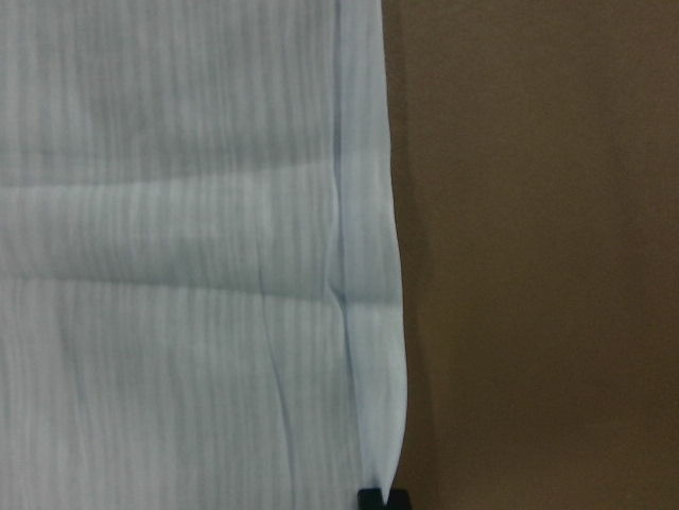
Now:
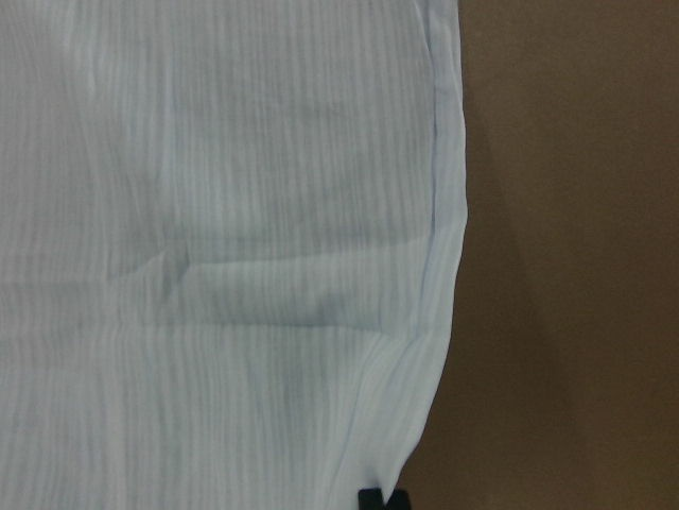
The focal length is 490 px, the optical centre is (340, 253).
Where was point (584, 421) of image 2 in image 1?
[523, 410]
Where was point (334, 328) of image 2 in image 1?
[189, 289]
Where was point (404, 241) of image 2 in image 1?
[291, 163]
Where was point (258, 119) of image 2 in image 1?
out of view
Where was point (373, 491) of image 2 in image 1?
on the gripper
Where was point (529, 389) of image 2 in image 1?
[455, 369]
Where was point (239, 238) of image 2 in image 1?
[46, 152]
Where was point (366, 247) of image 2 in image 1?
[236, 170]
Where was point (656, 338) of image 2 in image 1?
[620, 301]
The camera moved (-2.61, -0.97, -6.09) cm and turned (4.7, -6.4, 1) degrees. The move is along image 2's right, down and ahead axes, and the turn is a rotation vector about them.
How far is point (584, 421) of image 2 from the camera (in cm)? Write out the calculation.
Match in image 1: (523, 410)
Lens distortion: small
Without the rotation = (523, 410) rotated by (-4.7, 6.4, -1) degrees = (599, 461)
Parallax in y = 461 - 421 = 40 px
Pixels from centre = 461 - 253 = 208 px
Depth = (focal length · move down - pixels from centre · move ahead) / parallax = (490 · (-0.97) - 208 · (-6.09)) / 40 = (-475.3 - (-1266.72)) / 40 = 791.42 / 40 = 19.8 cm
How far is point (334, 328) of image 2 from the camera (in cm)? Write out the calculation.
Match in image 1: (189, 289)
Lens distortion: small
Without the rotation = (189, 289) rotated by (-4.7, 6.4, -1) degrees = (247, 330)
Parallax in x = 247 - 334 = -87 px
Pixels from centre = 247 - 340 = -93 px
Depth = (focal length · move right - pixels from centre · move ahead) / parallax = (490 · (-2.61) - (-93) · (-6.09)) / (-87) = (-1278.9 - 566.37) / (-87) = -1845.27 / (-87) = 21.2 cm
